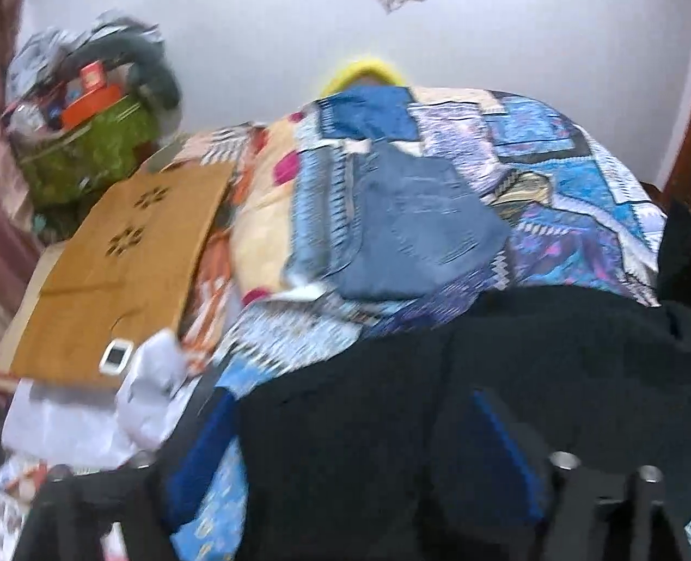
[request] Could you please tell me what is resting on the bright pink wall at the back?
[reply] The wall at the back is actually a pale whitish grey rather than bright pink.
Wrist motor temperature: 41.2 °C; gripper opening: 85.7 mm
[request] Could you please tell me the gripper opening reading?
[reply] The gripper opening reading is 85.7 mm.
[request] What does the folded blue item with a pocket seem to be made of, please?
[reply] It seems to be made of denim.
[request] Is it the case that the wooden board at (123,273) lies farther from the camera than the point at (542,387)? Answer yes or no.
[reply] yes
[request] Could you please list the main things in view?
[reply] Patchwork fabric, folded denim, black cloth, brown board, white crumpled material, green container, gripper parts
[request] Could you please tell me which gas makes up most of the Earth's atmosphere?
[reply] Nitrogen makes up most of the Earth's atmosphere, at about 78 percent.
